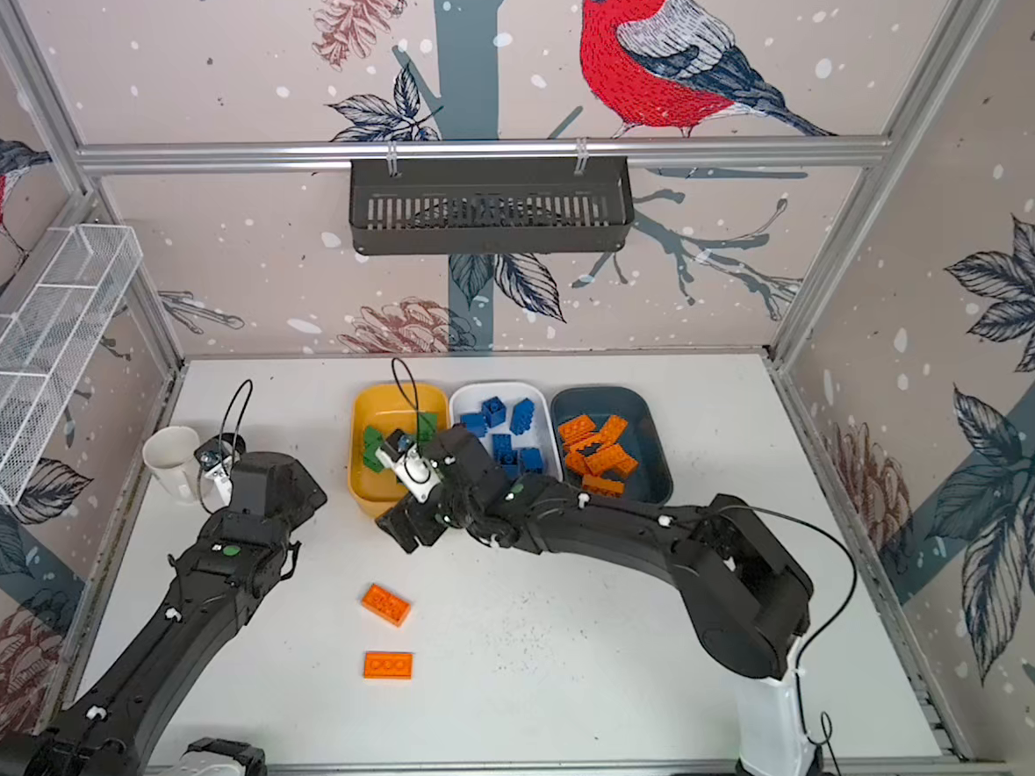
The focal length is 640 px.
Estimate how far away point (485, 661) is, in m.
0.87
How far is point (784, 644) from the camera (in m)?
0.52
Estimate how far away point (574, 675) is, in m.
0.85
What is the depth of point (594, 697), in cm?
83.5
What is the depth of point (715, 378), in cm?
120.5
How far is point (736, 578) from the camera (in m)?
0.56
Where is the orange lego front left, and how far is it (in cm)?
(378, 664), 85.4 cm
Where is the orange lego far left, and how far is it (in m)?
(380, 601), 0.907 m
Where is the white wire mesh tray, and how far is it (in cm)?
(72, 287), 89.4 cm
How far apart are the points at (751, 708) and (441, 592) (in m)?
0.44
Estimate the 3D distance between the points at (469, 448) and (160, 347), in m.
0.78
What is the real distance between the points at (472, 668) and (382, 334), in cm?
64.6
